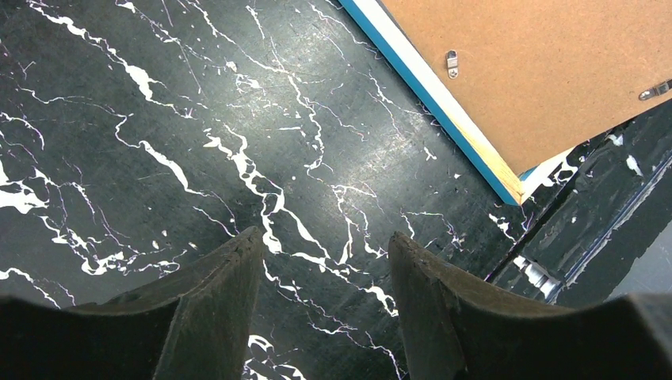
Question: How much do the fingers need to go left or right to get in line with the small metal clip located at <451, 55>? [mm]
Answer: My estimate is 102 mm right.

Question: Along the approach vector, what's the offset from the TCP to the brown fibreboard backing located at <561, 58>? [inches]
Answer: About 6.4 in, forward only.

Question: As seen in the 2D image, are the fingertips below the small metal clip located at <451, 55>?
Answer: Yes.

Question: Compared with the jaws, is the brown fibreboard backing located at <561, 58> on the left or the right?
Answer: It's right for the brown fibreboard backing located at <561, 58>.

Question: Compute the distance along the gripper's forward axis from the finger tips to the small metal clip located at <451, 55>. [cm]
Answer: About 18.3 cm along the axis.

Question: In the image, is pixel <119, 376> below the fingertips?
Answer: Yes.

